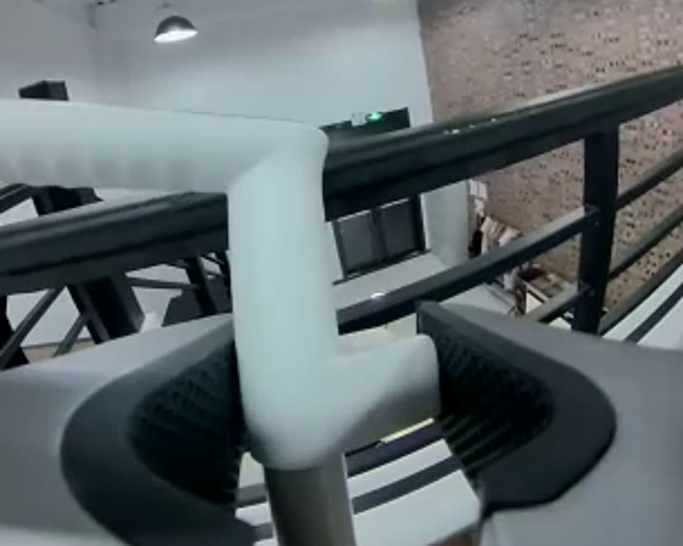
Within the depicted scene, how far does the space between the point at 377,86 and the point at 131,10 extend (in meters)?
4.285

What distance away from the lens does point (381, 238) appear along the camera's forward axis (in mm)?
6975

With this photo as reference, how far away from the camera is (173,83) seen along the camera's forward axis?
4.184 meters

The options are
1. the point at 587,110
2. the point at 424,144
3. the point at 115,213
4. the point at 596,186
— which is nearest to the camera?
the point at 115,213

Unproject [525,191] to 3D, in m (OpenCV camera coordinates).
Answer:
(2.673, -1.033, 4.481)

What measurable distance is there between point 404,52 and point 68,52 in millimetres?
5298

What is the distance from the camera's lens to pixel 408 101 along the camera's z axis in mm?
5478

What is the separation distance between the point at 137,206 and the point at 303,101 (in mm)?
5316

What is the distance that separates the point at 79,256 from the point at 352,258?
6719mm

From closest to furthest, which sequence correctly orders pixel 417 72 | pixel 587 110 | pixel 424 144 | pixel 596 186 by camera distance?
pixel 424 144
pixel 587 110
pixel 596 186
pixel 417 72

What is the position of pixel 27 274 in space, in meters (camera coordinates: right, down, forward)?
(-0.357, 0.032, 0.319)

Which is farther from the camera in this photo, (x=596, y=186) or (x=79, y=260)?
(x=596, y=186)

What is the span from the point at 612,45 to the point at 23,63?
19.708ft

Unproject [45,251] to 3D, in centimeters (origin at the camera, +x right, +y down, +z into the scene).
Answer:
(-32.6, 0.2, 31.3)

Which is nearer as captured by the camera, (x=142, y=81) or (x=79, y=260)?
(x=79, y=260)

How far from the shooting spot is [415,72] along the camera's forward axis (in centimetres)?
523.7

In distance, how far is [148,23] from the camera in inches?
141.95

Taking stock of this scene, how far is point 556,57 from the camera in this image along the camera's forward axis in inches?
118.18

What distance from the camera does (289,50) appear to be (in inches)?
174.09

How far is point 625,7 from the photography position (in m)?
1.970

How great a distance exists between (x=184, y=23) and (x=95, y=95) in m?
1.876

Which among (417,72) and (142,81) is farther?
(417,72)

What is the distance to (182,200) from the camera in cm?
32.7
